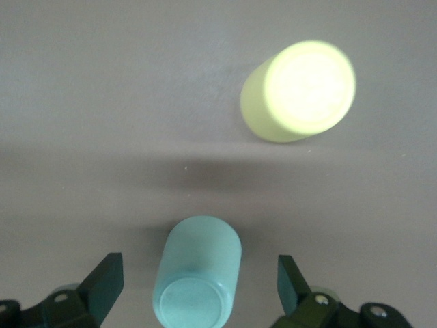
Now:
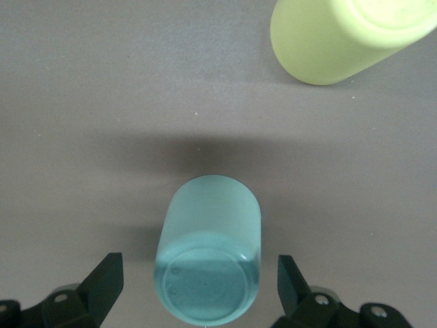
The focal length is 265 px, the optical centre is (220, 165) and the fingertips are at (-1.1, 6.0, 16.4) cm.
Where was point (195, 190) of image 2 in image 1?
[188, 230]
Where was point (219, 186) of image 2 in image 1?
[207, 227]
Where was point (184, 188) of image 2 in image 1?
[180, 226]
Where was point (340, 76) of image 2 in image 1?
[292, 139]
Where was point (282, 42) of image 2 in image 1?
[247, 115]
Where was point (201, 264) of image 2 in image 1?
[189, 291]
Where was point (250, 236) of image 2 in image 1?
[230, 269]
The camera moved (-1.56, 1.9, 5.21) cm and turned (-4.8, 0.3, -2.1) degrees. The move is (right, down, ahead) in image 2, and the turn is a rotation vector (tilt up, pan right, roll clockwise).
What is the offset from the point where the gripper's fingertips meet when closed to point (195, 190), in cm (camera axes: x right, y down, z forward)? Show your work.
Match in image 1: (188, 230)
Lens distortion: small
With the camera's turn undone = (188, 230) rotated by (4.8, -0.3, 2.1) degrees = (185, 206)
Disparity in y = 206 - 190 = 16 px
Pixels from centre = 206 - 165 = 41 px
Depth = (focal length * move down - pixels from centre * move ahead) / disparity = (265 * 1.9 - 41 * 5.21) / 16 = (503.5 - 213.61) / 16 = 289.89 / 16 = 18.1 cm
Right of the camera = (x - centre x) * depth / focal length = (195 - 220) * 18.1 / 265 = -1.7 cm
Down from the camera = (y - centre y) * depth / focal length = (190 - 165) * 18.1 / 265 = 1.7 cm
From the fingertips = (right, down, depth) - fingertips = (-1.7, 1.7, 18.1) - (-1.1, 6.0, 16.4) = (-0.6, -4.3, 1.7) cm
Would closing now pinch that exact spot? no
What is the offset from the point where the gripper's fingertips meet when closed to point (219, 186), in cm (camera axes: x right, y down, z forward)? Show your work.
Match in image 1: (207, 227)
Lens distortion: small
With the camera's turn undone = (207, 227) rotated by (4.8, -0.3, 2.1) degrees = (204, 203)
Disparity in y = 203 - 186 = 17 px
Pixels from centre = 203 - 165 = 38 px
Depth = (focal length * move down - pixels from centre * move ahead) / disparity = (265 * 1.9 - 38 * 5.21) / 17 = (503.5 - 197.98) / 17 = 305.52 / 17 = 18.0 cm
Right of the camera = (x - centre x) * depth / focal length = (219 - 220) * 18.0 / 265 = -0.1 cm
Down from the camera = (y - centre y) * depth / focal length = (186 - 165) * 18.0 / 265 = 1.4 cm
From the fingertips = (right, down, depth) - fingertips = (-0.1, 1.4, 18.0) - (-1.1, 6.0, 16.4) = (1.0, -4.6, 1.6) cm
Would closing now pinch that exact spot? no
